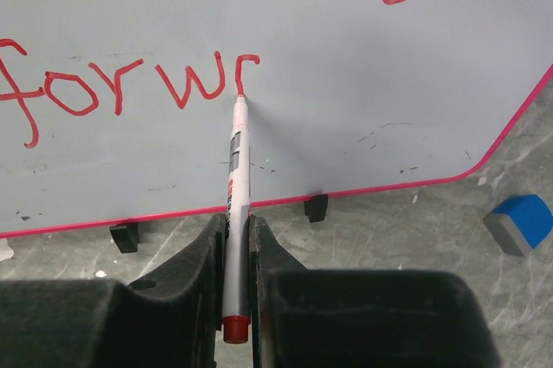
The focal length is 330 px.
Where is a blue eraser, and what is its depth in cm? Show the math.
Location: (520, 221)
Edges: (496, 241), (546, 205)
Size in pixels = √((546 - 496)² + (241 - 205)²) = 62 px
Physical size ≈ 5.5 cm
Distance = focal length · physical size / size in pixels = 330 · 5.5 / 62 = 29.3 cm
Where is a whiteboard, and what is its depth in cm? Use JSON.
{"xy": [389, 87], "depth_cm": 20.2}
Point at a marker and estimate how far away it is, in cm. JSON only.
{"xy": [235, 310], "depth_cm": 10.6}
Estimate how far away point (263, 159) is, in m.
0.233
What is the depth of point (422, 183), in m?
0.287
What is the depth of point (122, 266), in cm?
27.8
